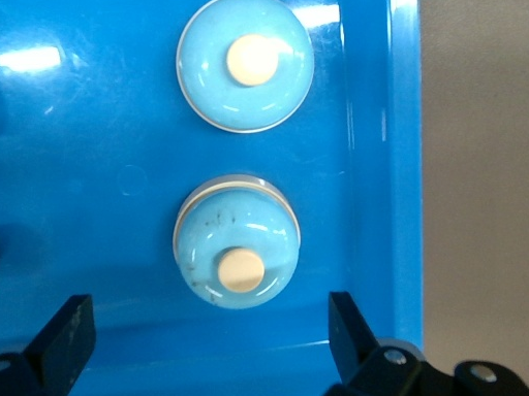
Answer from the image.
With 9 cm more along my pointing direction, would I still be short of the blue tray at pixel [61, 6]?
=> No.
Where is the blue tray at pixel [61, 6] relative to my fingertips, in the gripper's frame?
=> Left: 7 cm, up: 13 cm, forward: 4 cm.
